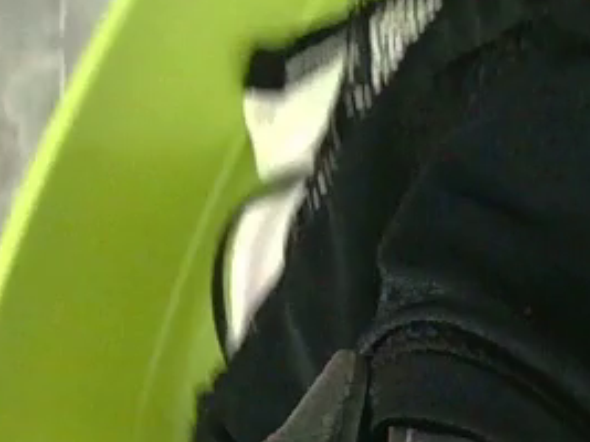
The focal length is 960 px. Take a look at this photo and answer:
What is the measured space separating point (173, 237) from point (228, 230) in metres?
0.067

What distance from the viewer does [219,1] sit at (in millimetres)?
335

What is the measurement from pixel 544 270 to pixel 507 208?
16 mm

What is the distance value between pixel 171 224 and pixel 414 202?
0.144 meters

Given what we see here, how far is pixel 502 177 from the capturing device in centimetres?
20.4

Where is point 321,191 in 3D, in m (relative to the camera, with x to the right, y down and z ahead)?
(0.007, -0.007, 0.232)

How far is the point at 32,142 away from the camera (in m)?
0.426

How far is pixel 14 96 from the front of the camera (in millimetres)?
442

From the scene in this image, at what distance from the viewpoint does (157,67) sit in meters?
0.324

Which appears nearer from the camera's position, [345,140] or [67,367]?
[345,140]

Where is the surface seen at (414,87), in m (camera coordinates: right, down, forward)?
(0.030, -0.033, 0.234)

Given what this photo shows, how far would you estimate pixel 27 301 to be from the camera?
0.972ft

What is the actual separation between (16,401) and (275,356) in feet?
0.344

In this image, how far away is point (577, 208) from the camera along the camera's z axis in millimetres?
201

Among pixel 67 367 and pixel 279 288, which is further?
pixel 67 367

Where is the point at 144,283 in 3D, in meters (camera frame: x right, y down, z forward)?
(-0.048, 0.021, 0.325)

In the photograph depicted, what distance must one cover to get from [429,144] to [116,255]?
0.133 metres

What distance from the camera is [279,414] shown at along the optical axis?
8.39 inches

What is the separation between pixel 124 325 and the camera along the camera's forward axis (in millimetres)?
319

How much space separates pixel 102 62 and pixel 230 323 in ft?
0.355
